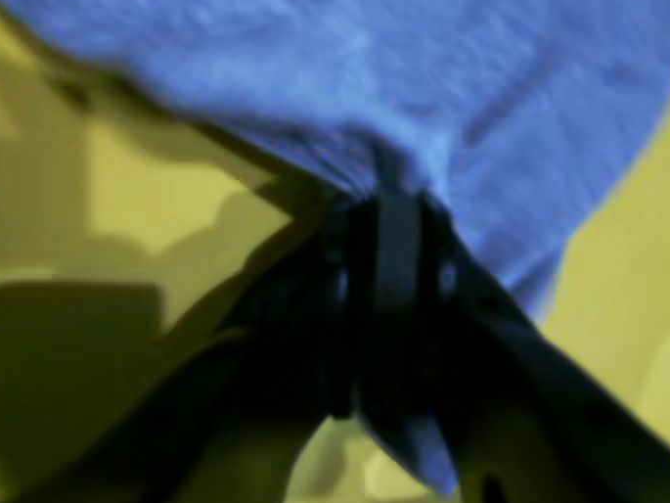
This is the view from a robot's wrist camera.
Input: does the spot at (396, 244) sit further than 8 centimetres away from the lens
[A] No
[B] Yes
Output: B
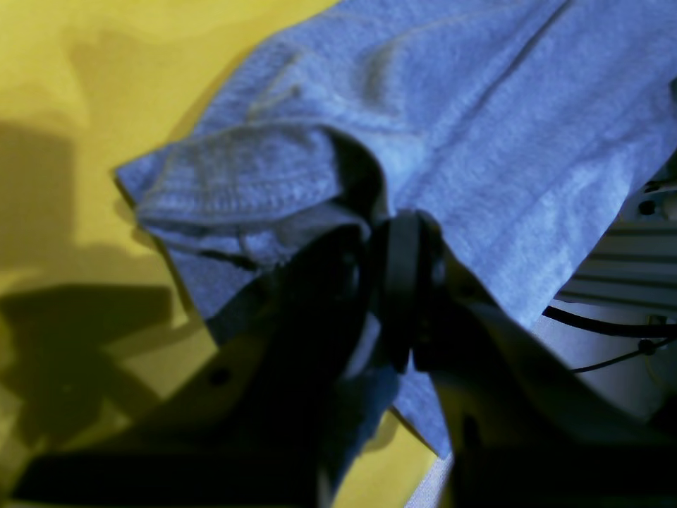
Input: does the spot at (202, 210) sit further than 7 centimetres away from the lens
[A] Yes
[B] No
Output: A
